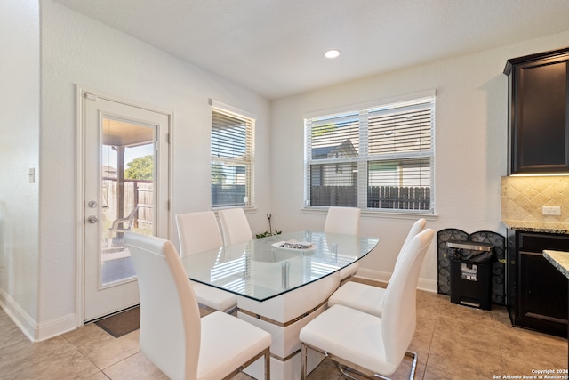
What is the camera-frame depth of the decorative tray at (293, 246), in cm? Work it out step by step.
Edge pixels: (272, 244), (314, 247)
Real size across the view ≈ 37.0 cm
Size in pixels = √((314 - 272)² + (247 - 244)²) = 42 px
Focal length ≈ 270 px
Distance from the camera = focal length × real size / size in pixels = 270 × 37.0 / 42 = 237.9 cm
